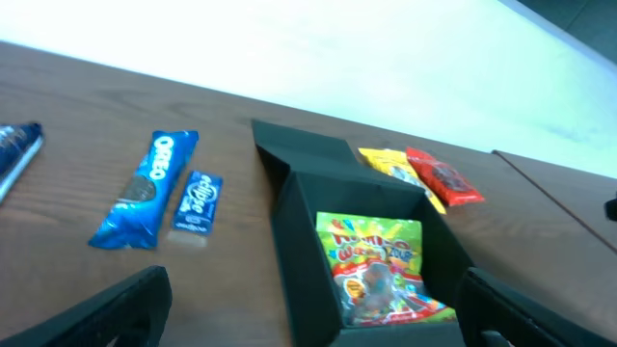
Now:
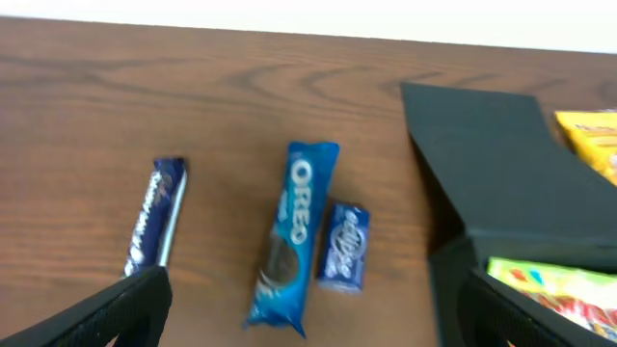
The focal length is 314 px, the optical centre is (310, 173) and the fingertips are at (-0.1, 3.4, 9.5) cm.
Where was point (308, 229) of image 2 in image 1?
[167, 174]
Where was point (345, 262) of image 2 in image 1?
[199, 204]
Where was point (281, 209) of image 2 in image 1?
[142, 162]
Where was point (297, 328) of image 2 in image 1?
[150, 241]
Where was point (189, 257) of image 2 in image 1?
[35, 202]
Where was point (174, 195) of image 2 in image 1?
[26, 150]
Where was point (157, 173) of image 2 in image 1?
[9, 127]
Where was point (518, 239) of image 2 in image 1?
[326, 178]
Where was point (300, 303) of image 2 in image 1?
[155, 221]
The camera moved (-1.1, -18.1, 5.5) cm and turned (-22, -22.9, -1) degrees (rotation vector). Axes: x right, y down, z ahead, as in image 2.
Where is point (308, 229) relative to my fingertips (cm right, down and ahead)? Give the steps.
Match in image 1: (167, 174)
Lens distortion: small
Without the rotation = (167, 174) rotated by (22, 22.9, 1) degrees = (299, 50)
Parallax in y = 50 - 229 = -179 px
Pixels from centre = 50 - 173 = -123 px
Depth = (focal length × move down - pixels from centre × move ahead) / parallax = (314 × (-18.1) - (-123) × 5.5) / (-179) = (-5683.4 - (-676.5)) / (-179) = -5006.9 / (-179) = 28.0 cm
Right of the camera = (x - centre x) × depth / focal length = (308 - 310) × 28.0 / 314 = -0.2 cm
Down from the camera = (y - centre y) × depth / focal length = (229 - 173) × 28.0 / 314 = 5.0 cm
From the fingertips = (right, down, depth) - fingertips = (-0.2, 5.0, 28.0) - (-0.1, 3.4, 9.5) = (-0.1, 1.6, 18.5) cm
If I closed now, would that point be between the fingertips? no
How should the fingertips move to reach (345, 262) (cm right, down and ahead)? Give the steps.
Match in image 1: (199, 204)
Lens distortion: small
Without the rotation = (199, 204) rotated by (22, 22.9, 1) degrees = (329, 80)
Parallax in y = 80 - 262 = -182 px
Pixels from centre = 80 - 173 = -93 px
Depth = (focal length × move down - pixels from centre × move ahead) / parallax = (314 × (-18.1) - (-93) × 5.5) / (-182) = (-5683.4 - (-511.5)) / (-182) = -5171.9 / (-182) = 28.4 cm
Right of the camera = (x - centre x) × depth / focal length = (345 - 310) × 28.4 / 314 = 3.2 cm
Down from the camera = (y - centre y) × depth / focal length = (262 - 173) × 28.4 / 314 = 8.0 cm
From the fingertips = (right, down, depth) - fingertips = (3.2, 8.0, 28.4) - (-0.1, 3.4, 9.5) = (3.3, 4.6, 18.9) cm
If I closed now, would that point be between the fingertips? no
